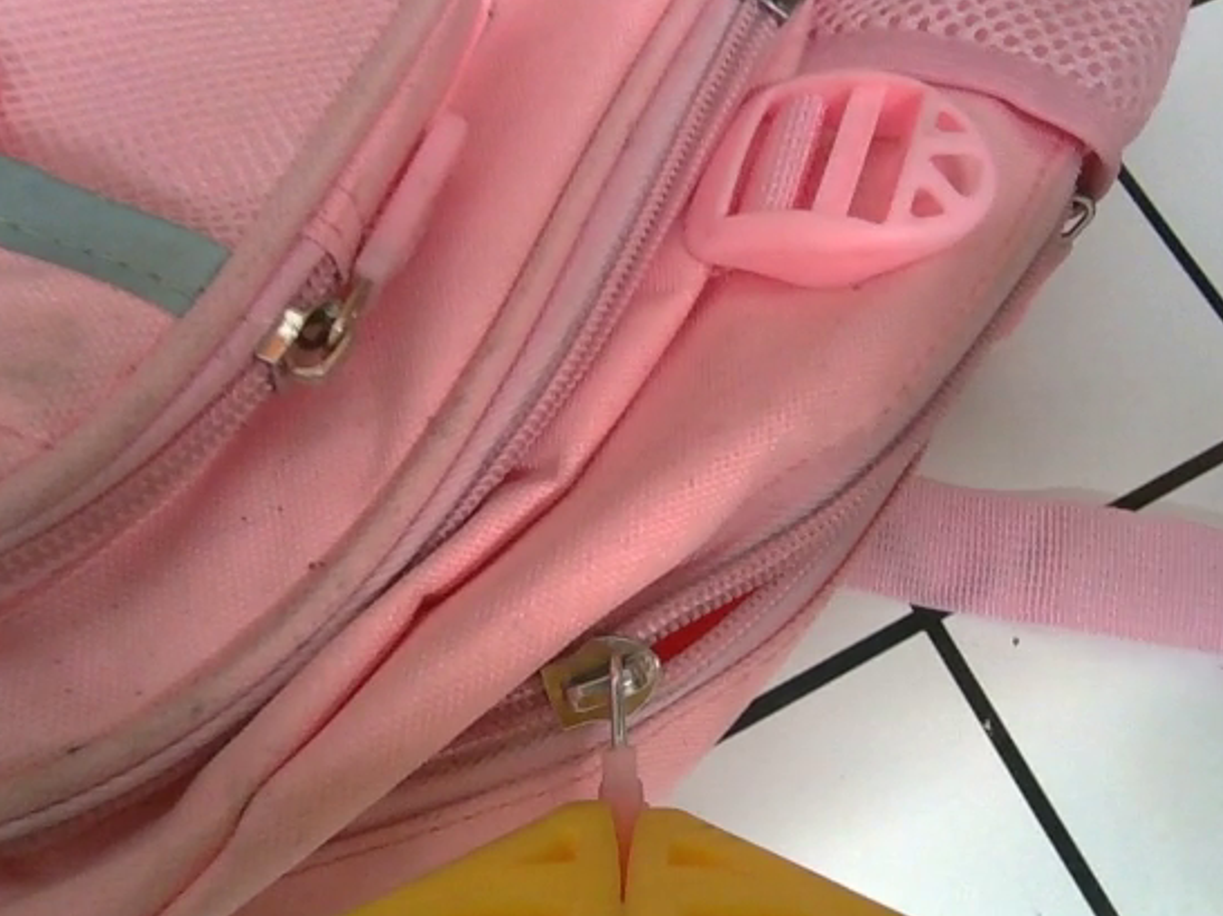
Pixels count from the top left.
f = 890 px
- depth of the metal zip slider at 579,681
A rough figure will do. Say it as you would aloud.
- eleven centimetres
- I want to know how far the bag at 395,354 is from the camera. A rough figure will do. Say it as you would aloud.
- eleven centimetres
